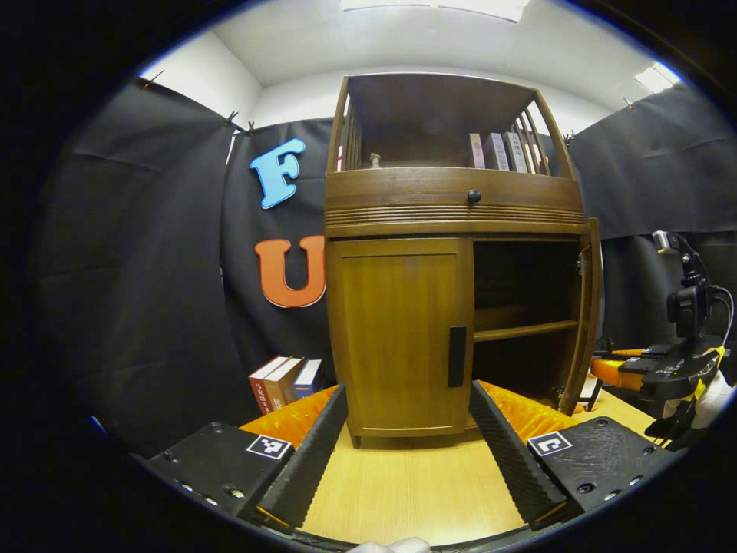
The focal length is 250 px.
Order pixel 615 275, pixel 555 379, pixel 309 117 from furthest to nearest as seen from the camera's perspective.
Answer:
pixel 309 117, pixel 615 275, pixel 555 379

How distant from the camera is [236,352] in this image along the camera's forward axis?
86.9 centimetres

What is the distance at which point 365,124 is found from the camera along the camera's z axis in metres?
0.695

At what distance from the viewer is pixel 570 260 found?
416 millimetres

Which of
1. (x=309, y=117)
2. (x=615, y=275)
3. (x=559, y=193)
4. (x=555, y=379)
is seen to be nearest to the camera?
(x=559, y=193)

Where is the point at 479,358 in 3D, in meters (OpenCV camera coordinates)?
(0.380, 0.330, 0.753)

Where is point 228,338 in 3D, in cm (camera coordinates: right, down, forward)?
(-57.3, 26.9, 84.4)

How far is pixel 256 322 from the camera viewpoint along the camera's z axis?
0.930 meters

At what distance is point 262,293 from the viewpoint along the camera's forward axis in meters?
0.920

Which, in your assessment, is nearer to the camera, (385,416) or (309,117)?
(385,416)

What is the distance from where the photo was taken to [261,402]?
1.546 feet

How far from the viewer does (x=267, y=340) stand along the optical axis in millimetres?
938

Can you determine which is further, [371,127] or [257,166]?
[257,166]

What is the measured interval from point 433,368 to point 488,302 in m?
0.435

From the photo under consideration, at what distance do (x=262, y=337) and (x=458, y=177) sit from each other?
95.0cm

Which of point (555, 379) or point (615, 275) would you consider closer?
point (555, 379)

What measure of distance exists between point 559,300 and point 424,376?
1.315 ft

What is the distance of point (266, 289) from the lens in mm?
921

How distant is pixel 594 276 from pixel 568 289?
4.54 inches

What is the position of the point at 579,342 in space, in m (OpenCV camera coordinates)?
(0.441, 0.162, 0.362)

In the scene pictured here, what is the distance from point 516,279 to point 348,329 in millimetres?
617

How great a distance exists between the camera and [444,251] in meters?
0.408

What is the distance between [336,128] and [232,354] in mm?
946
